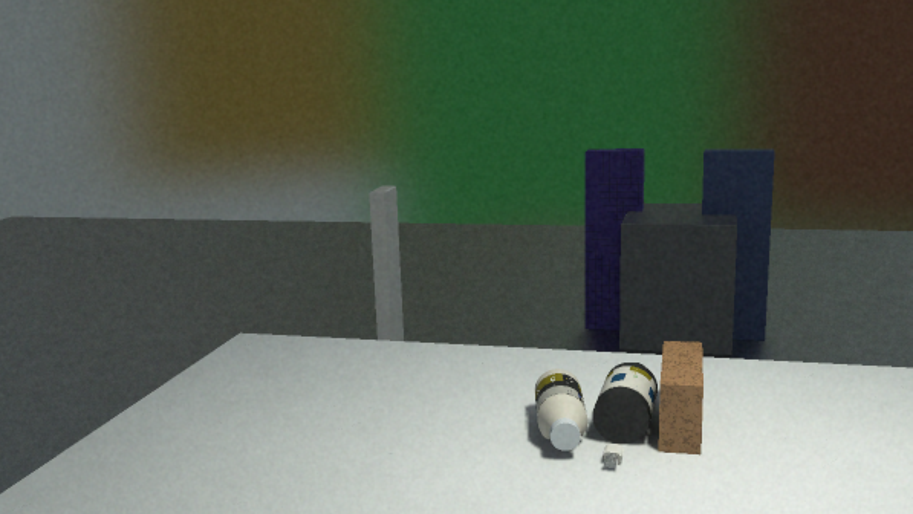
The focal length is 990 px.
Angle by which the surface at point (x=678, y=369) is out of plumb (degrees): 90
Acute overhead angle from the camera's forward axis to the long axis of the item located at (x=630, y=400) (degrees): 17
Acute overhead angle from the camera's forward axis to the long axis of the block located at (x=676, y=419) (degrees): 13
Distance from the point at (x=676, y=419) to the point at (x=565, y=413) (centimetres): 11.1
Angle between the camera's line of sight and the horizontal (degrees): 13
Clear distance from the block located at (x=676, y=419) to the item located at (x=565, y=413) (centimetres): 7.2
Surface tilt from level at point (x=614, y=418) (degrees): 90
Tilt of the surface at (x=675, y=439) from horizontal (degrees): 90
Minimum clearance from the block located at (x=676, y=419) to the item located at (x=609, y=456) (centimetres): 3.8
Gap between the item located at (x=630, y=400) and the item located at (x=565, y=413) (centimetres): 0.5
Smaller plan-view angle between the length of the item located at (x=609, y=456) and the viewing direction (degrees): 16
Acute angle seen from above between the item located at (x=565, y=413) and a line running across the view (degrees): 88
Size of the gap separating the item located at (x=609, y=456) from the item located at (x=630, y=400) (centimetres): 2.7
